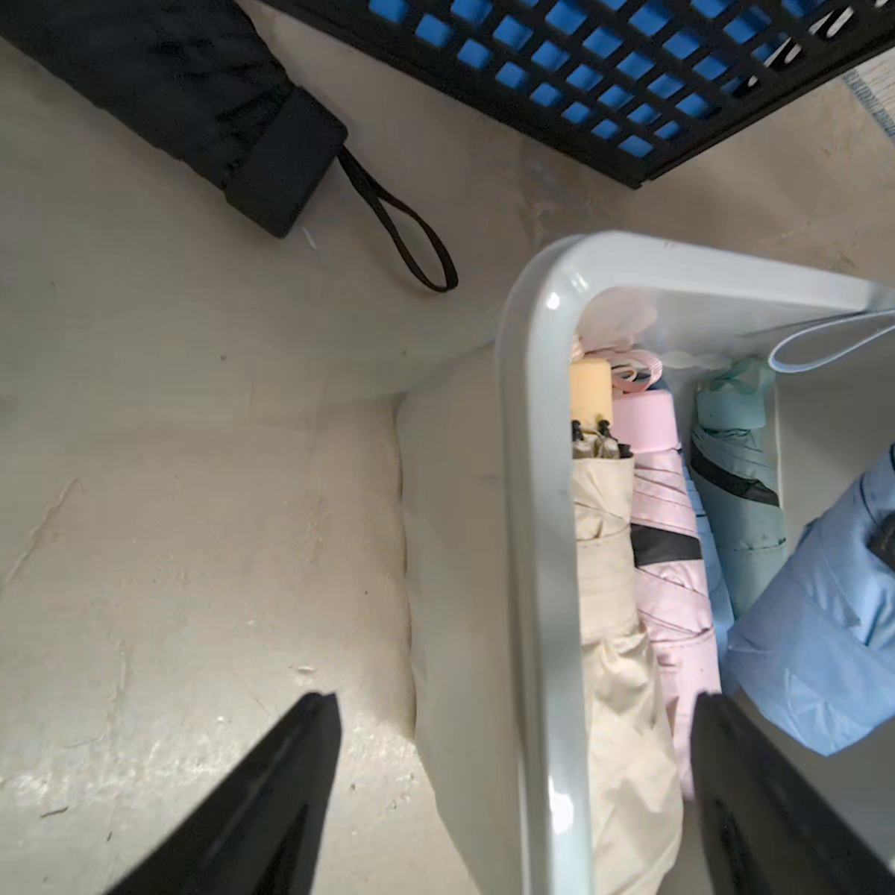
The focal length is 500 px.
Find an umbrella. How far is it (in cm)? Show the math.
Location: (172, 63)
Edge pixels: (189, 166), (271, 53)
Size in the image = √((271 − 189)² + (166 − 53)²) = 140 px
Real size ≈ 4.8 cm
Depth = focal length × real size ÷ size in the image = 500 × 4.8 ÷ 140 = 17.1 cm
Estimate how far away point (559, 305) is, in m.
0.103
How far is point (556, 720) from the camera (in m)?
0.097
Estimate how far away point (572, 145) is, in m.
0.281
